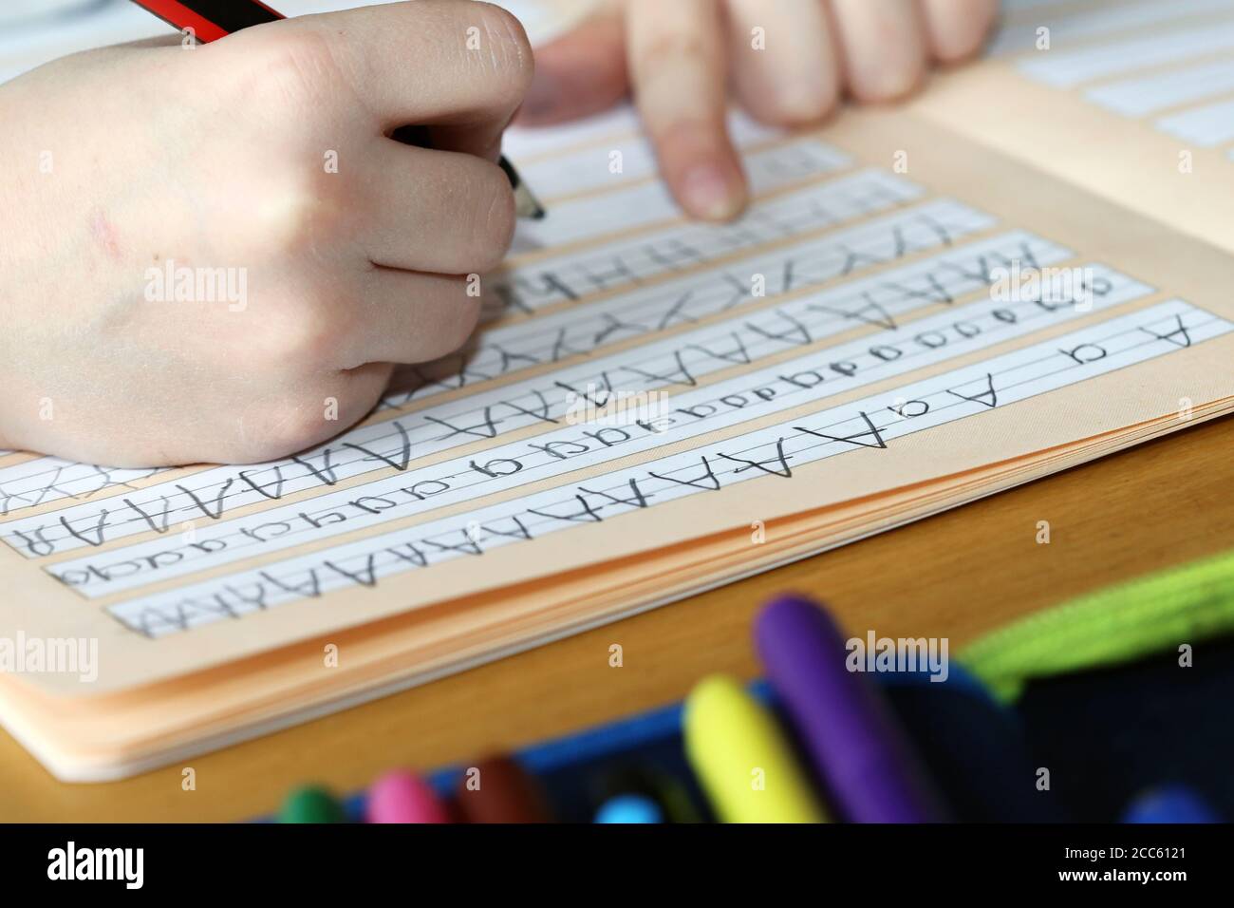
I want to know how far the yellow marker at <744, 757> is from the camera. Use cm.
28.1

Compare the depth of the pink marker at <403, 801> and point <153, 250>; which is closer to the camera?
pink marker at <403, 801>

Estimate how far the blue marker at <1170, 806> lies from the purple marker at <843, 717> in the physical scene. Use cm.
4.5

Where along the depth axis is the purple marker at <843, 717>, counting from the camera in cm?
28.0

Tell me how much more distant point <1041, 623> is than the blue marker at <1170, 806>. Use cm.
6.7

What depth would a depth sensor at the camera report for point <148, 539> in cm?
37.7

